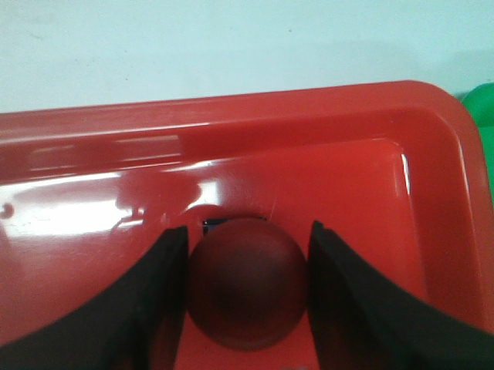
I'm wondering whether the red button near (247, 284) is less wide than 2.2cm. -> No
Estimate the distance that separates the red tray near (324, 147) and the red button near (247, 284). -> 11.6cm
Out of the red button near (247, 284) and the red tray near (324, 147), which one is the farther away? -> The red tray
